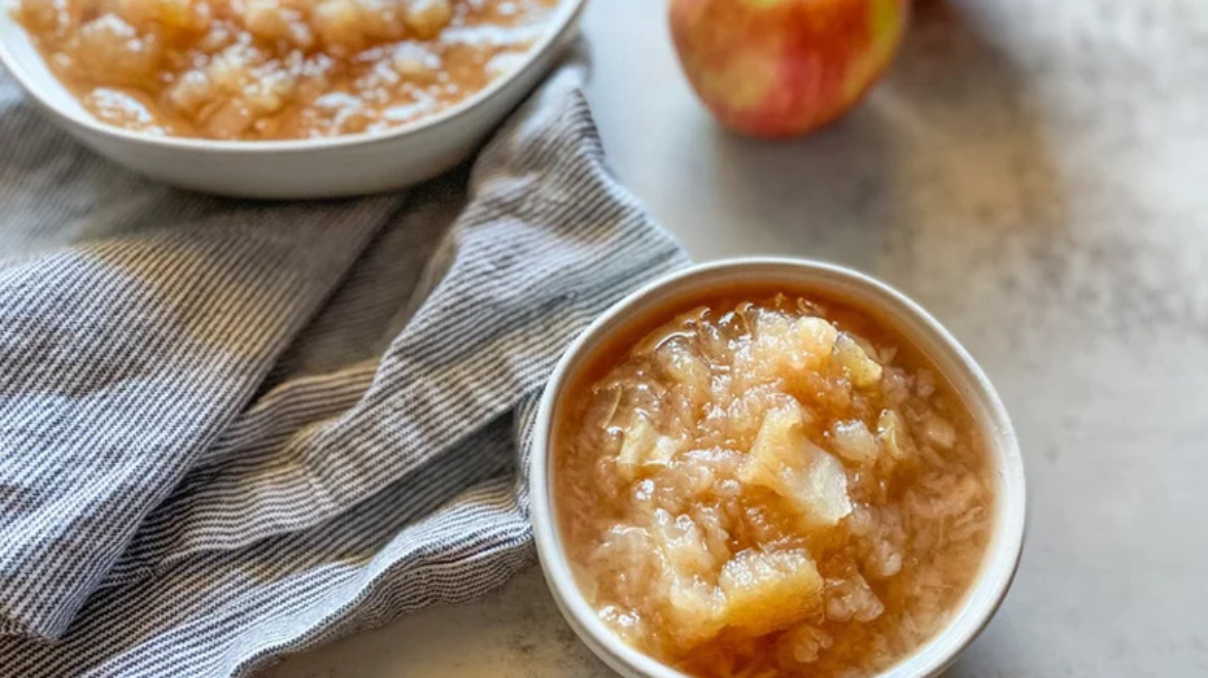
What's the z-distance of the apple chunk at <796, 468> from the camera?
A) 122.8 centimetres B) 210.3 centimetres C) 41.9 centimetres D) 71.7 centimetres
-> C) 41.9 centimetres
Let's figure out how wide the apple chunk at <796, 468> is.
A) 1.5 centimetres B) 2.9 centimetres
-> A) 1.5 centimetres
